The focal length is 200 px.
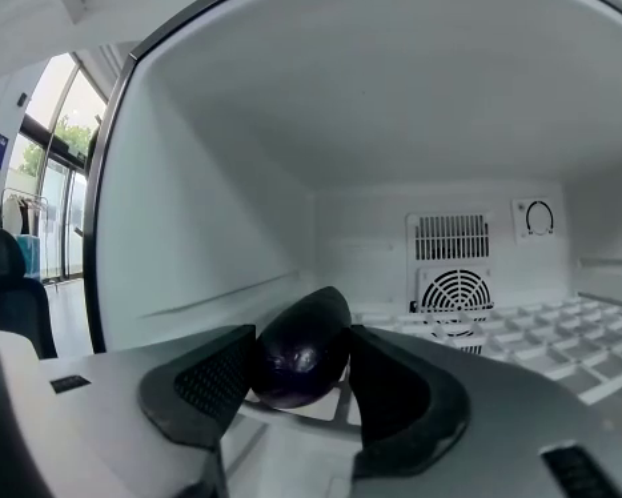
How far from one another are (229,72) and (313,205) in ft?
0.585

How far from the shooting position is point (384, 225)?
215 millimetres

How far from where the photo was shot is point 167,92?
0.192ft

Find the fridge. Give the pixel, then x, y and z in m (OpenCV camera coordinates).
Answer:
(207, 207), at (-0.055, -0.021, 0.097)

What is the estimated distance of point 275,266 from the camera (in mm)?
173

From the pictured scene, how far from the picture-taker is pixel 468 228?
0.190 meters

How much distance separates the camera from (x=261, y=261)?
0.153 m

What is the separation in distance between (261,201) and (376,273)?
146mm

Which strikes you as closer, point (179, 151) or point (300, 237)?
point (179, 151)

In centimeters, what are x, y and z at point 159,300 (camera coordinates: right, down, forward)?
(-6.4, 2.3, 7.3)

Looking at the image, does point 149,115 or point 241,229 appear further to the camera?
point 241,229

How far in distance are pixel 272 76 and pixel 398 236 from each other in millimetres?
193

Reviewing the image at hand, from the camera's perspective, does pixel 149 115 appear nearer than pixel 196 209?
Yes

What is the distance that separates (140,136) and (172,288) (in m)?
0.066

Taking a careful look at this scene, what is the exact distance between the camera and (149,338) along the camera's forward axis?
6.8cm

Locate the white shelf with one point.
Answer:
(601, 330)

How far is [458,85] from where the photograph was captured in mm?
64

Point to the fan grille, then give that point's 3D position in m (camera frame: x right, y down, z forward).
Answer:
(453, 285), at (0.151, 0.042, 0.191)

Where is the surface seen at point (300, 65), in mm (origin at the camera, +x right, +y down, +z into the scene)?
(-4, -73, 61)

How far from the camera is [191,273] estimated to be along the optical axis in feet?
0.294
